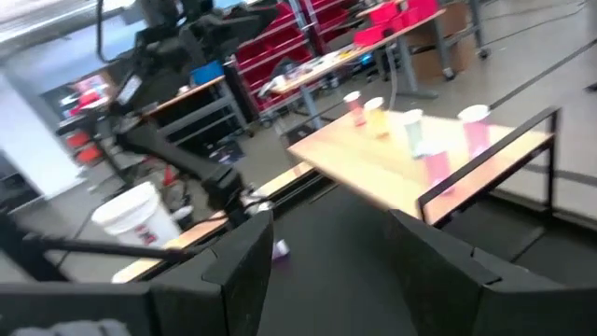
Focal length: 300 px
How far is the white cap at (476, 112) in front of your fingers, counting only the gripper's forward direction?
I'd say 242mm.

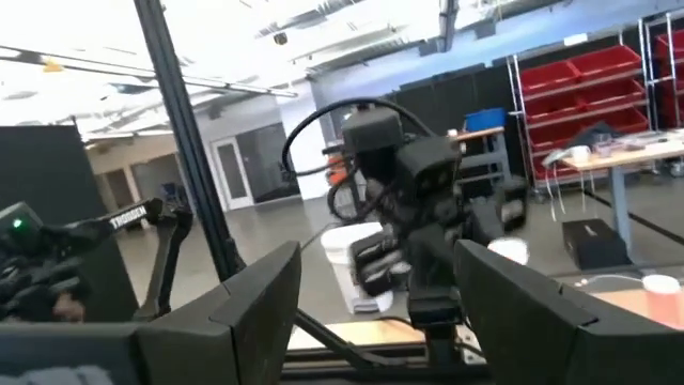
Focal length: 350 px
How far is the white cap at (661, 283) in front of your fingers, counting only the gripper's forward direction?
I'd say 196mm.

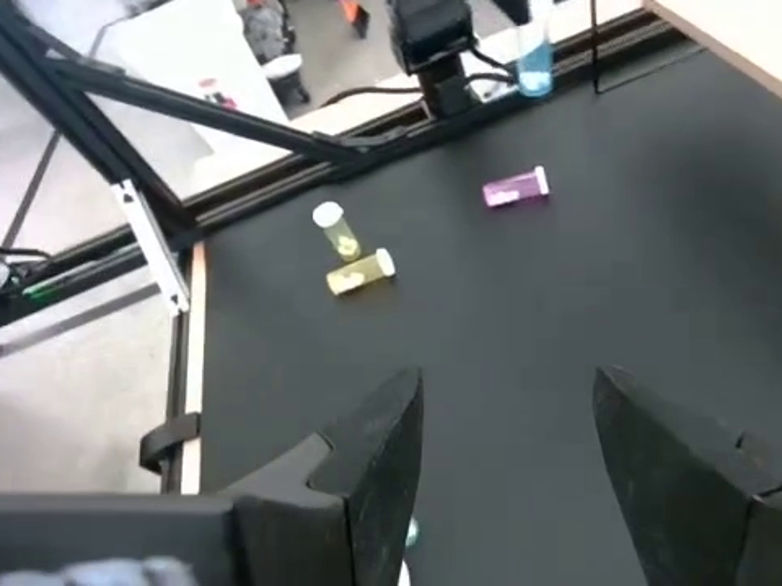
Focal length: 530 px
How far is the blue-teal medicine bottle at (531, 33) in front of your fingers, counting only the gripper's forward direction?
I'd say 306mm.

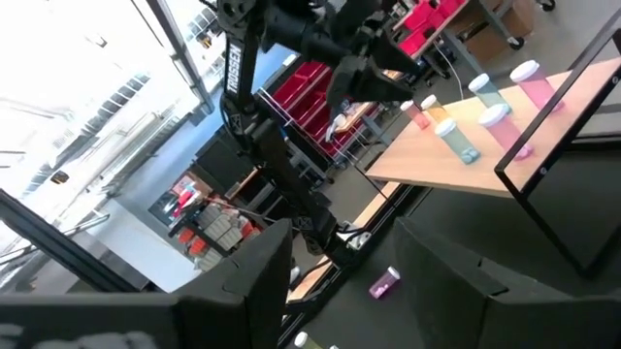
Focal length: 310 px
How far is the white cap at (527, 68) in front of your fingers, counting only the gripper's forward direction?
I'd say 267mm.

